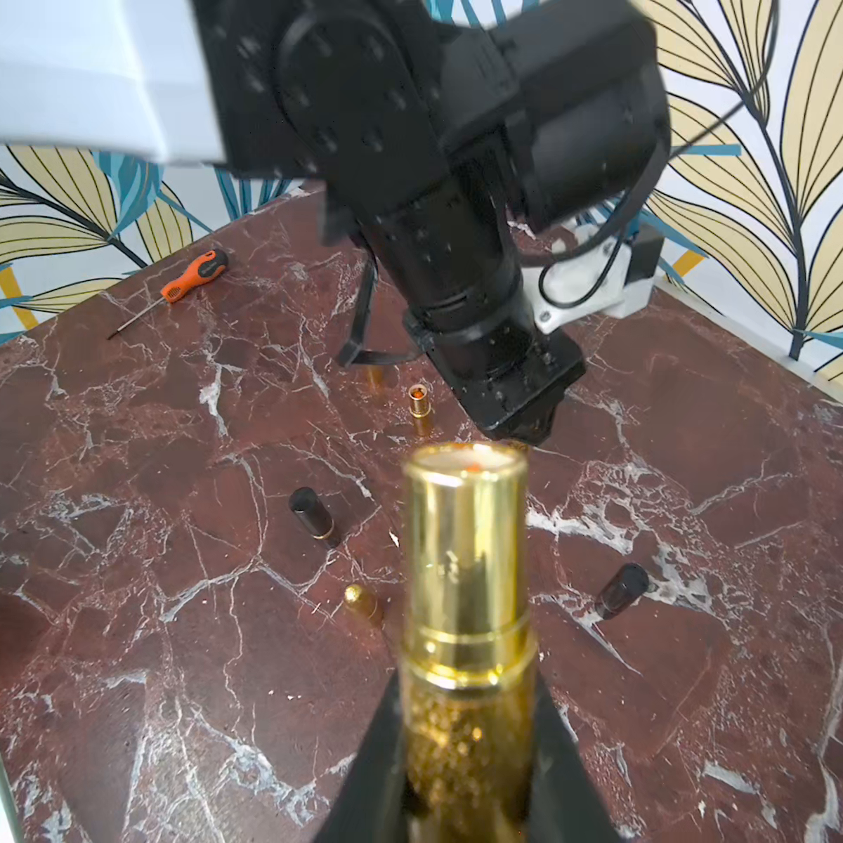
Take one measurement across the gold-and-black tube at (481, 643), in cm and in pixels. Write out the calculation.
Physical size ~ 1.8 cm
Edges: (403, 643), (536, 643)
Size in the image = 536 - 403 = 133 px
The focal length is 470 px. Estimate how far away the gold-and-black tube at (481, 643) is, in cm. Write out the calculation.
Distance from the camera = focal length * physical size / size in the image = 470 * 1.8 / 133 = 6.4 cm
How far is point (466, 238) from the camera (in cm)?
20.0
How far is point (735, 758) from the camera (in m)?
0.329
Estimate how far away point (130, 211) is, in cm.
61.0
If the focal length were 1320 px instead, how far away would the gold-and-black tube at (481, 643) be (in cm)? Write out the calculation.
Distance from the camera = focal length * physical size / size in the image = 1320 * 1.8 / 133 = 17.9 cm
